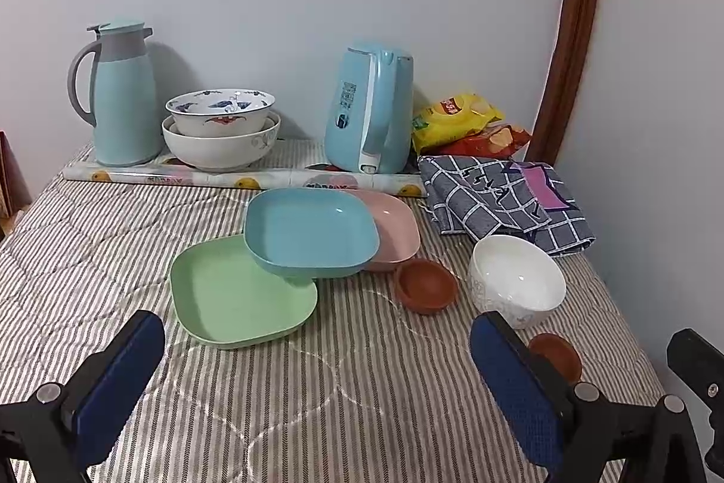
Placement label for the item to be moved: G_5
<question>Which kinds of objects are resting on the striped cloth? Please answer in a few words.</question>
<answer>Plates, bowls, jugs, snack packets, folded cloth, patterned roll</answer>
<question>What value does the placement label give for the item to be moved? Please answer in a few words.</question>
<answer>G_5</answer>
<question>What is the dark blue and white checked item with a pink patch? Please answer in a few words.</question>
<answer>A folded cloth</answer>
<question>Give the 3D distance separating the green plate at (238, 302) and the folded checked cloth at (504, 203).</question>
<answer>About 15.8 in</answer>
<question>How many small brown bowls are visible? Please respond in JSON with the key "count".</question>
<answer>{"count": 2}</answer>
